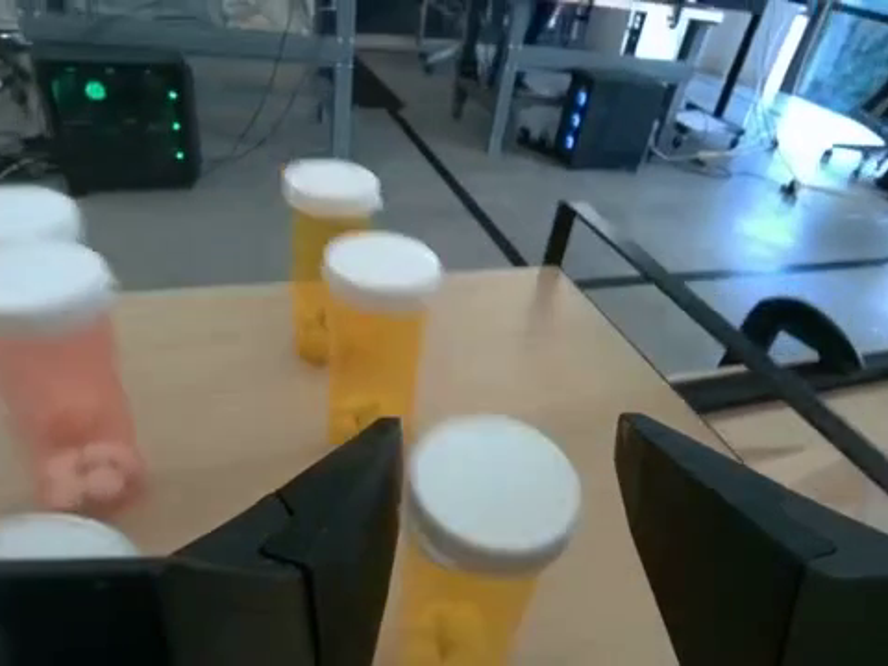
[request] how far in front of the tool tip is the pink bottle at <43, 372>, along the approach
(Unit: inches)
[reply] Approximately 0.4in.
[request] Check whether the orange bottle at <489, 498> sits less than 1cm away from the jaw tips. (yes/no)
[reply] No.
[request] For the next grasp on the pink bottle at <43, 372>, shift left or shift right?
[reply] Confirmed: left.
